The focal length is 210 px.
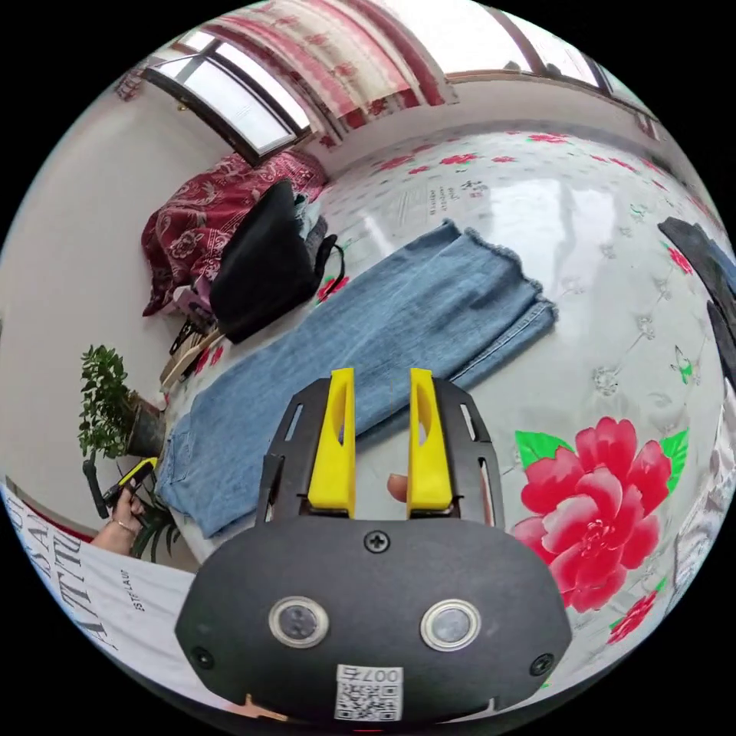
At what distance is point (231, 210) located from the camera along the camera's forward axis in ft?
2.444

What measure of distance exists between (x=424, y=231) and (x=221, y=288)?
1.698ft

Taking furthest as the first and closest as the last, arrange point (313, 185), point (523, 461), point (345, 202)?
point (313, 185), point (345, 202), point (523, 461)

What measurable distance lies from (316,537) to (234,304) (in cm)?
59.7

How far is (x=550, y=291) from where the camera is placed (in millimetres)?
217

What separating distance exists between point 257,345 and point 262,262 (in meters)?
0.214

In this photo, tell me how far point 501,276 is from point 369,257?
292 millimetres

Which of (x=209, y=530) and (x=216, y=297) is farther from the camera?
(x=216, y=297)

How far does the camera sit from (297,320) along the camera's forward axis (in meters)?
0.469

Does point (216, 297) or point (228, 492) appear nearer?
point (228, 492)

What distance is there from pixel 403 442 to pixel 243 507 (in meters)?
0.280

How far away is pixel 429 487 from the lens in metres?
0.061

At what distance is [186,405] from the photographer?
65.8 cm

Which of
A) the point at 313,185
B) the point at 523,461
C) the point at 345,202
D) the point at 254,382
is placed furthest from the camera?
the point at 313,185

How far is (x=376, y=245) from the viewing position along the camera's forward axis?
45.5 centimetres

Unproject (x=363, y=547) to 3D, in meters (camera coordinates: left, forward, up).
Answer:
(0.001, 0.043, -0.042)

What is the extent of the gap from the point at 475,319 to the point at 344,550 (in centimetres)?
27.8

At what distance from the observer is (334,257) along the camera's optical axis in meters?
0.525

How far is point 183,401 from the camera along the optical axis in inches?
27.42

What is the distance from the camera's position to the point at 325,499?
6.0 cm

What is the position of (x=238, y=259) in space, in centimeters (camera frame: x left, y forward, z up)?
(31.8, 42.5, 28.3)

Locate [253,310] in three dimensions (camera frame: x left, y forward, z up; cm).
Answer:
(29.8, 49.4, 16.6)

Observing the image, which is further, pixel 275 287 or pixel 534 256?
pixel 275 287
